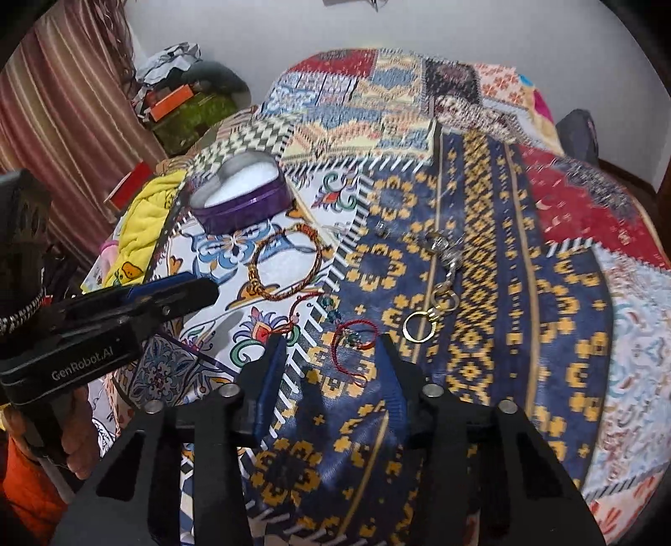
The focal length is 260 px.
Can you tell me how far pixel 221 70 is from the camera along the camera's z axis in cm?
113.9

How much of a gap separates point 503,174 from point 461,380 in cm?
18.3

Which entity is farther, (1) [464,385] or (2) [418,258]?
(2) [418,258]

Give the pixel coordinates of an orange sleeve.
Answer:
(29, 495)

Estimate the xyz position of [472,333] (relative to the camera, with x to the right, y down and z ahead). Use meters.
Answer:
(0.077, 0.030, 0.120)

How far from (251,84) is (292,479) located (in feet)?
6.31

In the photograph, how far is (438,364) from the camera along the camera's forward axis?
0.12 meters

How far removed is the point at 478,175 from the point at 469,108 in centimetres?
39.6

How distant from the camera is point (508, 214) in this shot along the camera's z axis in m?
0.17

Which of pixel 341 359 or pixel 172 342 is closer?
pixel 341 359

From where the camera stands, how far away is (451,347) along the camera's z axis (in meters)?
0.12

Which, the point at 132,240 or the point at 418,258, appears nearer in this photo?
the point at 418,258

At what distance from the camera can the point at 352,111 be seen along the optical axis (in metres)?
0.28

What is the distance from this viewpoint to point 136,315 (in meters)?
0.10

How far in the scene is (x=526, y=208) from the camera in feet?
0.52

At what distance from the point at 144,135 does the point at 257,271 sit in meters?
1.90

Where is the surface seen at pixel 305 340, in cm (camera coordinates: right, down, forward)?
(-1.3, 3.9, 15.7)

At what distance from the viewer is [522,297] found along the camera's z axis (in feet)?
0.37

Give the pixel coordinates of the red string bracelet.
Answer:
(355, 336)
